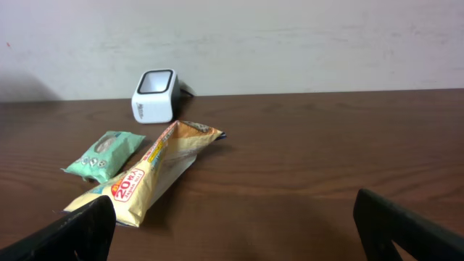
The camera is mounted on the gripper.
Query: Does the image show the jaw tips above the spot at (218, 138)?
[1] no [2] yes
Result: [1] no
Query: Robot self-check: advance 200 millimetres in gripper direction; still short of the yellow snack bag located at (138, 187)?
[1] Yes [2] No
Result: [2] No
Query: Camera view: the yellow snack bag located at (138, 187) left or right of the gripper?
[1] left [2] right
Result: [1] left
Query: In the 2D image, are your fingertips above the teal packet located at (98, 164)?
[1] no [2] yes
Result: [1] no
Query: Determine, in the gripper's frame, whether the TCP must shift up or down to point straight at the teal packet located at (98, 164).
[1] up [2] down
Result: [2] down
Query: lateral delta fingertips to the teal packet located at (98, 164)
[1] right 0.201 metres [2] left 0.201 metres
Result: [2] left 0.201 metres
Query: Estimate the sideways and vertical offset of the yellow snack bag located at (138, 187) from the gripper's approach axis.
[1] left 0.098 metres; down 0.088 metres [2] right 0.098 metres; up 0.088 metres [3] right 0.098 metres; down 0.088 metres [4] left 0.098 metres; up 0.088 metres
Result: [1] left 0.098 metres; down 0.088 metres
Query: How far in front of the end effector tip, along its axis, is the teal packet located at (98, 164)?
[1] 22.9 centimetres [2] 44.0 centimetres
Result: [1] 22.9 centimetres
